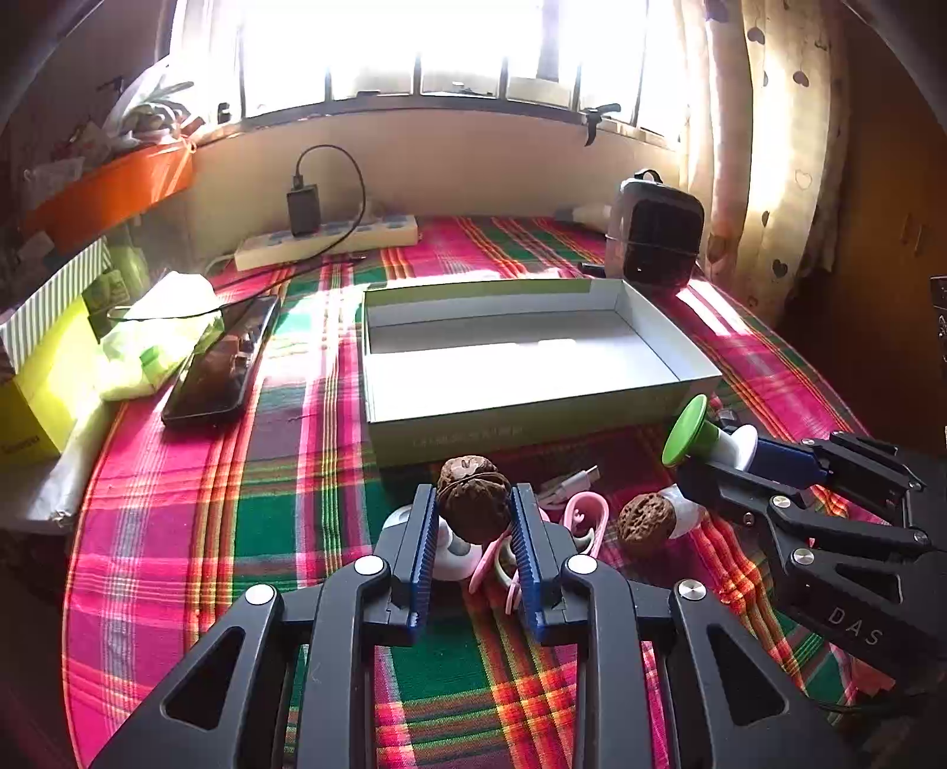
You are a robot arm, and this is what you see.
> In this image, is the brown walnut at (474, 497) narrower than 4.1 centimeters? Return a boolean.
True
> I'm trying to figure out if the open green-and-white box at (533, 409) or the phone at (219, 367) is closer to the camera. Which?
Going with the open green-and-white box.
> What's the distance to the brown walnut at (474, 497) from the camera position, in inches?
Somewhere near 4.1 inches.
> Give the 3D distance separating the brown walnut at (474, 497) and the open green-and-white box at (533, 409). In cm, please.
approx 9.6 centimeters
